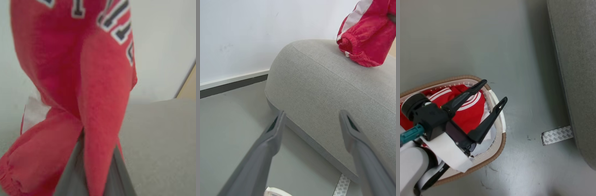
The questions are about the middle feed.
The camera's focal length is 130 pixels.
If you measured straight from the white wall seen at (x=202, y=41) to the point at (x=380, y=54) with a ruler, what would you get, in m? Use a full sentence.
The distance separating the white wall seen at (x=202, y=41) and the point at (x=380, y=54) is roughly 0.557m.
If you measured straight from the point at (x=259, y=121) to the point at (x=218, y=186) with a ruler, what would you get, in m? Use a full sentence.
The distance separating the point at (x=259, y=121) and the point at (x=218, y=186) is roughly 0.257m.
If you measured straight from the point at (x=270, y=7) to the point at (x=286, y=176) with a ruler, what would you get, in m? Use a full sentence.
The distance separating the point at (x=270, y=7) and the point at (x=286, y=176) is roughly 0.634m.
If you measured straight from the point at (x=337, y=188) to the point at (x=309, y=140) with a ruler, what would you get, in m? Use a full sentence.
The distance separating the point at (x=337, y=188) and the point at (x=309, y=140) is roughly 0.196m.
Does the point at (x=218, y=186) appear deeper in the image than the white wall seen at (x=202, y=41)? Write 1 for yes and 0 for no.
0
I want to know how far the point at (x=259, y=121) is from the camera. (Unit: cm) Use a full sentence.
The point at (x=259, y=121) has a depth from the camera of 55.8cm.
